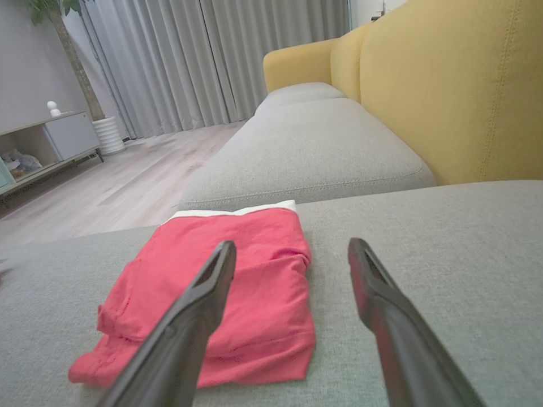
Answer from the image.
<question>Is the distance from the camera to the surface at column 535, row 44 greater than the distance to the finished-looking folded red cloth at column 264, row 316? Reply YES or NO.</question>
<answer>YES</answer>
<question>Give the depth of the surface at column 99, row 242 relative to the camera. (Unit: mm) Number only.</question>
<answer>408</answer>
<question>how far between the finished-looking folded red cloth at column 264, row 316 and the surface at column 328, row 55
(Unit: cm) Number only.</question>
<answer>267.4</answer>
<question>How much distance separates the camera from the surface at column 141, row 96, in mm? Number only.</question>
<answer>3658</answer>
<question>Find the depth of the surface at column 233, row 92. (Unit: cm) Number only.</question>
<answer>353.3</answer>
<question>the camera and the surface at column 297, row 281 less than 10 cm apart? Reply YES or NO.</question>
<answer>NO</answer>
